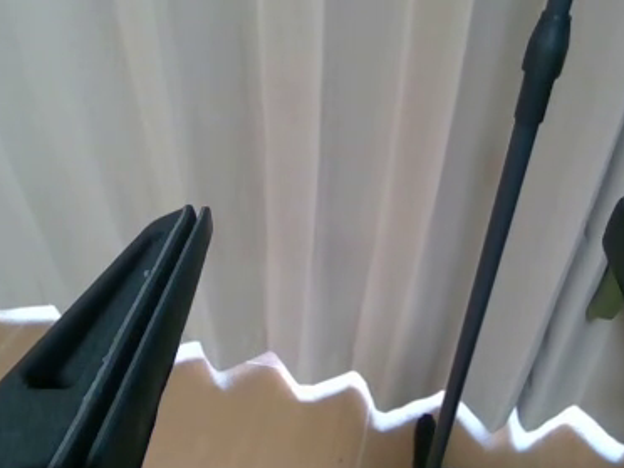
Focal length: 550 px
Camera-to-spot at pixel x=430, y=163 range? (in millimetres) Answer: 771 mm
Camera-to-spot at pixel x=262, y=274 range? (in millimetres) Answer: 1065 mm
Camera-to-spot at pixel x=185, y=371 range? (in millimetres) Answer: 1210 mm
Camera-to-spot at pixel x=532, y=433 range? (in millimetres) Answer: 1048 mm
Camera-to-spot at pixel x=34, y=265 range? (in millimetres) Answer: 1174 mm
